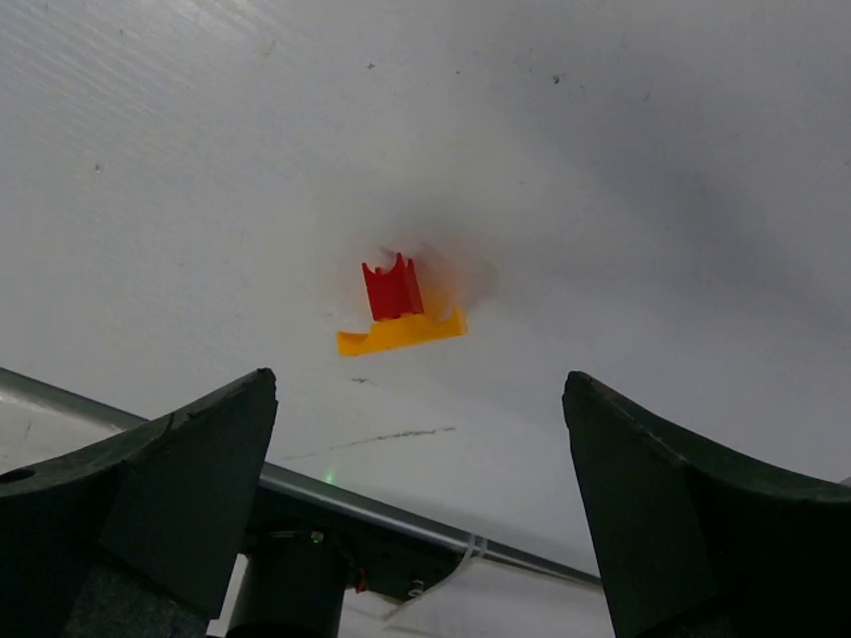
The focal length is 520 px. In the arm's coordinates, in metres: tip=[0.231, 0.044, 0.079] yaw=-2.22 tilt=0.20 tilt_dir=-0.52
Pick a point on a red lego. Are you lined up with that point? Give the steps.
Red lego: pixel (391, 289)
Spot straight below the gripper: (429, 249)
Error right in the picture ≈ -0.013 m
Error up in the picture ≈ -0.006 m
Picture right, in the arm's axes = (cos(yaw), sin(yaw)) = (cos(-2.22), sin(-2.22)) = (-0.605, -0.797)
Picture up, in the arm's axes = (-sin(yaw), cos(yaw)) = (0.797, -0.605)
Move = error right * picture right + error up * picture up = -0.013 * (-0.605, -0.797) + (-0.006) * (0.797, -0.605) = (0.003, 0.014) m
New position = tip + move = (0.231, 0.044) + (0.003, 0.014) = (0.234, 0.058) m
Length of the move = sqrt(0.003^2 + 0.014^2) = 0.014 m
Lined up (within 0.02 m)? 0.014 < 0.02, so yes
